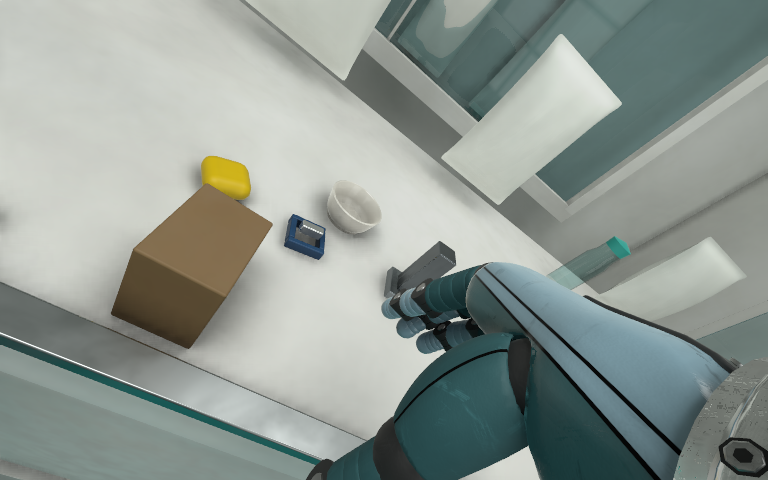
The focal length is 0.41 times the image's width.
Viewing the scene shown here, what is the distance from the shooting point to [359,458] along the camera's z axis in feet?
0.292

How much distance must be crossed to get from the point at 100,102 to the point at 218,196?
23.5 centimetres

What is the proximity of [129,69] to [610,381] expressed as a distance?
58.2cm

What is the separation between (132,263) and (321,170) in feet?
1.259

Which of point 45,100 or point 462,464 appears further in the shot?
point 45,100

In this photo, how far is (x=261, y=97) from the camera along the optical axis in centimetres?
59.6

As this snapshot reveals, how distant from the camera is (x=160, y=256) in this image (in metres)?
0.218

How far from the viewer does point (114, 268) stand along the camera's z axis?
0.280 metres

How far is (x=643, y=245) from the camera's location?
5.336ft

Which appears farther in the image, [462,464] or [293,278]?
[293,278]

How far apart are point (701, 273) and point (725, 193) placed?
0.941m

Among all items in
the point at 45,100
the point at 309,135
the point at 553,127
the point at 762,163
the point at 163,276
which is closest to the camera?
the point at 163,276

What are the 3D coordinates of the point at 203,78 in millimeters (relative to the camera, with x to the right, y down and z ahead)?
(-283, -253, 522)

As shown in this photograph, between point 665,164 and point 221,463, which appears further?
point 665,164

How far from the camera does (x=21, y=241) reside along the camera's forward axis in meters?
0.252

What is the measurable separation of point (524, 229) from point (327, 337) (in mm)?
1504

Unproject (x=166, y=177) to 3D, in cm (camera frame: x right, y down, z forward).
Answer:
(-24.1, -6.9, 36.8)

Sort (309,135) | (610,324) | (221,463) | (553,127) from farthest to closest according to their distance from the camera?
(553,127), (309,135), (221,463), (610,324)

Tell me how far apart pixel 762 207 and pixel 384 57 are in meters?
1.583

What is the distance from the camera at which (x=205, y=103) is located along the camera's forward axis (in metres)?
0.487

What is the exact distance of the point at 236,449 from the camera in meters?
0.309

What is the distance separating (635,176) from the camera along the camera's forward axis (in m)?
1.434

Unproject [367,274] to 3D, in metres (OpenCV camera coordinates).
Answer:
(-0.024, 0.050, 0.481)
